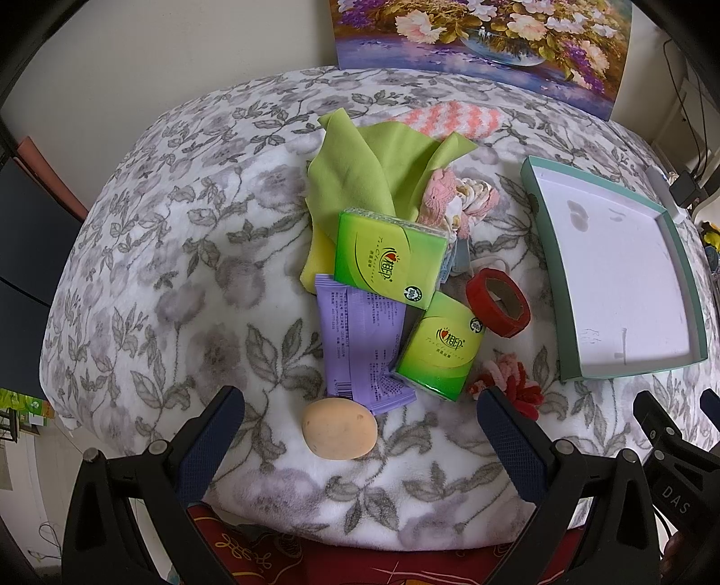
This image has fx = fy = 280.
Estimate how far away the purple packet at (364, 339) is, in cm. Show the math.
Physical span ≈ 8.1 cm
Edge pixels: (359, 289), (373, 414)
Apparent span = √((373 - 359)² + (414 - 289)²) = 126 px
Distance from the camera = focal length × physical span / apparent span = 280 × 8.1 / 126 = 18.0 cm
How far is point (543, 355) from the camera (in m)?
0.184
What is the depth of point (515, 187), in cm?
24.1
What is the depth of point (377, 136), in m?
0.179
